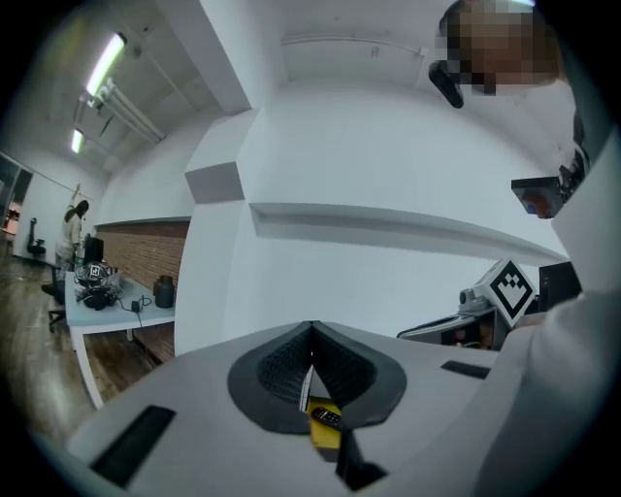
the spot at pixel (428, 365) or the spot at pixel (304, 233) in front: spot at pixel (428, 365)
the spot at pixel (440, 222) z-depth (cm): 66.2
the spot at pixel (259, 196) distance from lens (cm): 75.2
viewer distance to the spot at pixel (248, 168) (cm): 71.5
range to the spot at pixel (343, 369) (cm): 6.8
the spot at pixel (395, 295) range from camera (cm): 71.6
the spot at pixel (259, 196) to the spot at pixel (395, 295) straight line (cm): 92.1
